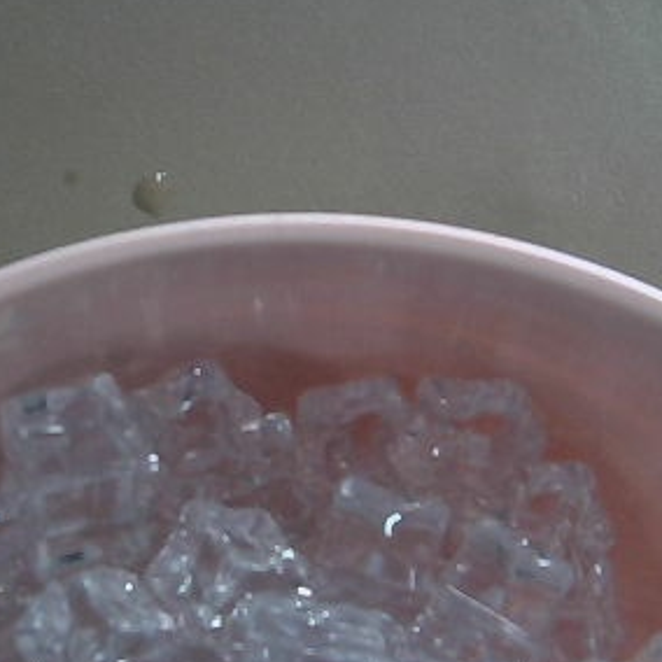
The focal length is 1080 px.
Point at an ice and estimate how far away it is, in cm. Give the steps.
Location: (224, 555)
Edges: (152, 591), (278, 526)
Apparent size = sqrt((278 - 152)**2 + (591 - 526)**2) = 142 px
Real size ~ 2.4 cm
Distance from the camera = focal length * real size / apparent size = 1080 * 2.4 / 142 = 18.3 cm
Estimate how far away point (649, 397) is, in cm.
15.8
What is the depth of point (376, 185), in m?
0.227
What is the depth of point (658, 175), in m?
0.225
